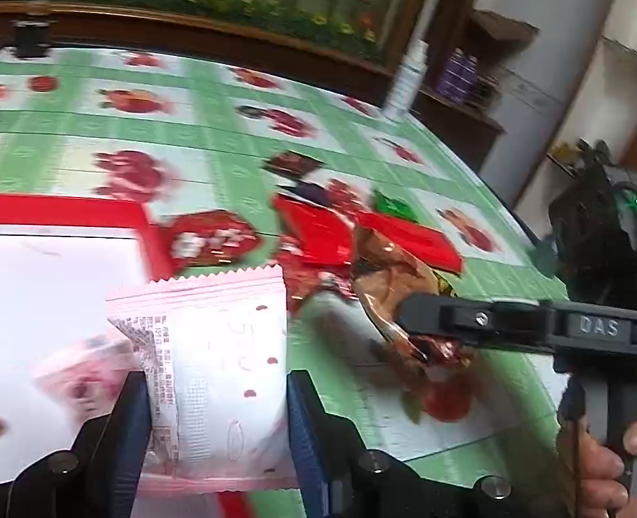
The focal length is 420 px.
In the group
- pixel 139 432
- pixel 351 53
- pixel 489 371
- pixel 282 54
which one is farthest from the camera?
pixel 351 53

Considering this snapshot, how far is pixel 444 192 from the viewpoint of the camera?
23.16 inches

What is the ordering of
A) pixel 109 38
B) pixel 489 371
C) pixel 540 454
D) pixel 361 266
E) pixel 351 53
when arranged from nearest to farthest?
pixel 361 266
pixel 540 454
pixel 489 371
pixel 109 38
pixel 351 53

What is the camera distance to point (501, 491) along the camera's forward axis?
7.0 cm

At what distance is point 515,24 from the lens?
5.098 ft

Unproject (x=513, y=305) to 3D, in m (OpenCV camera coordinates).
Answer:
(0.088, 0.019, 0.171)

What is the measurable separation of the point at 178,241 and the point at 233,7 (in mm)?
1299

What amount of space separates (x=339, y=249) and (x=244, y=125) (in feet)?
0.90

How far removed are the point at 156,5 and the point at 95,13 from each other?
0.710 ft

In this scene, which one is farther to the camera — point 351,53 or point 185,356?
point 351,53

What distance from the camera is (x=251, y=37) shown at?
125.2 cm

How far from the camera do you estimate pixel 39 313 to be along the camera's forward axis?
0.19m

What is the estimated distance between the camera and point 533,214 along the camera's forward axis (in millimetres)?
1423

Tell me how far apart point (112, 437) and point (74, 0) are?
4.664 ft

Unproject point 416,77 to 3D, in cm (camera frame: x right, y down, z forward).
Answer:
(20.7, -34.7, 75.4)

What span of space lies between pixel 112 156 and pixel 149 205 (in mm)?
83

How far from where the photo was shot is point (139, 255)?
24.8 cm

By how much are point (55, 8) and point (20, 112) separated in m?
0.94

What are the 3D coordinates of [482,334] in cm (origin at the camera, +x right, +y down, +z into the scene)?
(7.7, 3.3, 18.1)

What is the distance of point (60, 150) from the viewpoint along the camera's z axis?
1.042 feet

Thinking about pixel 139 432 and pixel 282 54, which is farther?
pixel 282 54

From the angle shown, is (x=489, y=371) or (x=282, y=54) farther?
(x=282, y=54)

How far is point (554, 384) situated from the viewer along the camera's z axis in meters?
0.35
